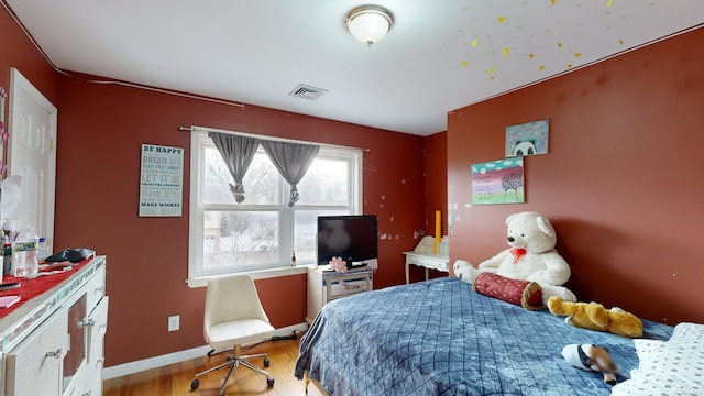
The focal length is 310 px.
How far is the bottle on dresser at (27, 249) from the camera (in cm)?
117.1
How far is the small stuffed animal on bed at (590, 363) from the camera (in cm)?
123.6
